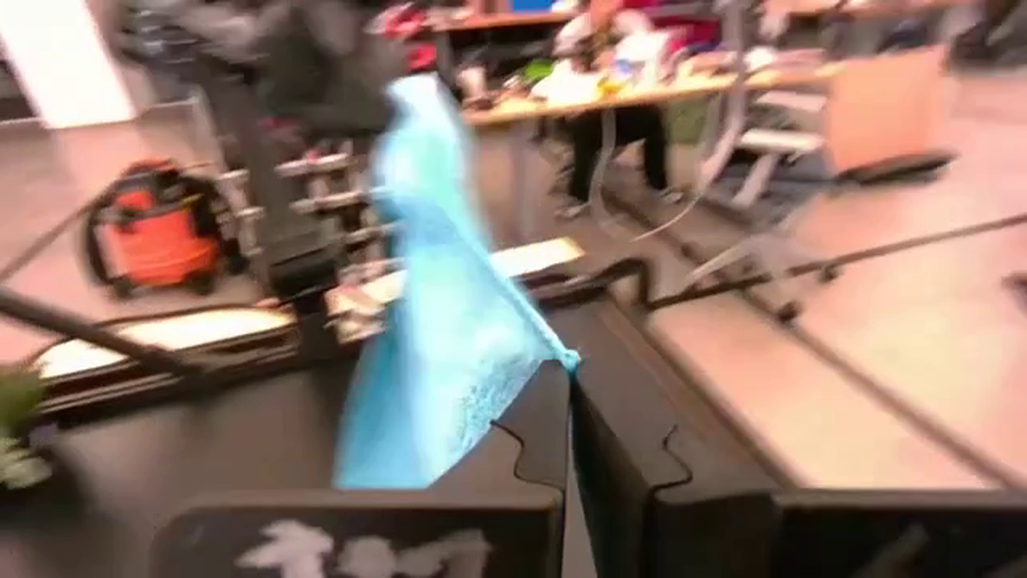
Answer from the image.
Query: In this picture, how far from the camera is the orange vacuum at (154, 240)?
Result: 94.7 in
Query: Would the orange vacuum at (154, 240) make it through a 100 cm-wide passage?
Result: yes
